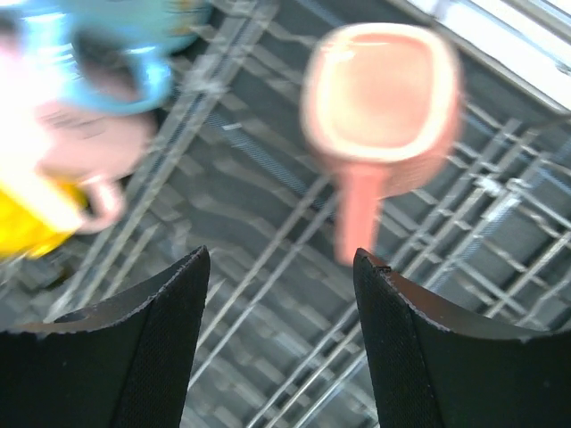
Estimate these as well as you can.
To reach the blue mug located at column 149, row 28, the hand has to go left.
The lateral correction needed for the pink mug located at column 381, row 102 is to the right.
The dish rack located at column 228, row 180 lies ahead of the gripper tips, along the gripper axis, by 101 mm.
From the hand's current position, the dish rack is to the left.
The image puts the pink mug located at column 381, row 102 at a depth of 132 mm.
